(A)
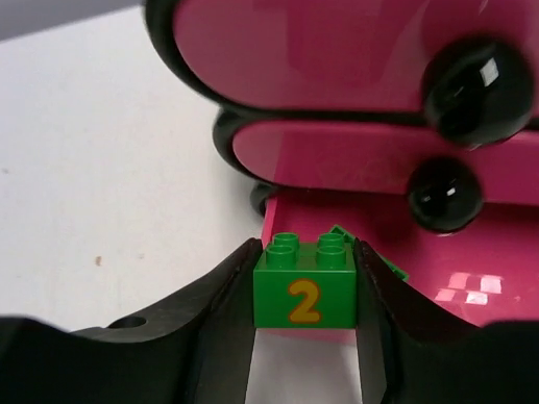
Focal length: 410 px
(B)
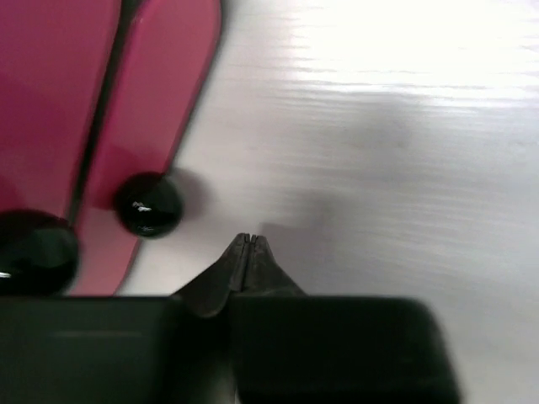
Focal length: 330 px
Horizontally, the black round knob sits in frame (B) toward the left.
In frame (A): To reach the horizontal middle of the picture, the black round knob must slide left.
